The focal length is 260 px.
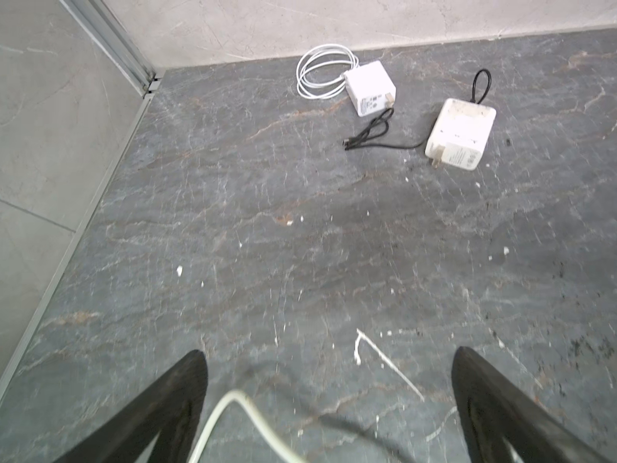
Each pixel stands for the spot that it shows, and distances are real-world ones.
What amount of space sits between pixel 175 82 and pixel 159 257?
0.294 meters

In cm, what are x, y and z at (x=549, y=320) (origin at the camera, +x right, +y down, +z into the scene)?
(20.0, 6.9, 20.0)

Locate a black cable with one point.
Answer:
(397, 146)

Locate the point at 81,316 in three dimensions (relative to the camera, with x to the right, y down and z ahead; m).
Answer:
(-0.243, 0.085, 0.306)

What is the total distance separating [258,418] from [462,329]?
0.185 m

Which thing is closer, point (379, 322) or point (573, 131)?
point (379, 322)

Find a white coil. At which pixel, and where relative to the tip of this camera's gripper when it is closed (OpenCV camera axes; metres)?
(318, 93), offset (0.007, -0.230, 0.263)

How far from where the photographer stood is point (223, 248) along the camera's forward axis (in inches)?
11.74

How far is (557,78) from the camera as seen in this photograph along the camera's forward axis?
282 mm

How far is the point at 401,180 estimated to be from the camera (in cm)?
27.9

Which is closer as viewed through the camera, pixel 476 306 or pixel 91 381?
pixel 476 306

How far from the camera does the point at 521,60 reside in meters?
0.303

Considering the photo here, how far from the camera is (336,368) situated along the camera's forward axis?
0.743 ft

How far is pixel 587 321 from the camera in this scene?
194mm

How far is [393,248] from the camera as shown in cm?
25.3

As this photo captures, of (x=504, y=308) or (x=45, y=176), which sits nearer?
(x=504, y=308)

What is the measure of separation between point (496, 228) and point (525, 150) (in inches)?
3.90

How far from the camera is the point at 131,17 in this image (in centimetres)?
42.5

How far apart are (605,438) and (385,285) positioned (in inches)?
6.92
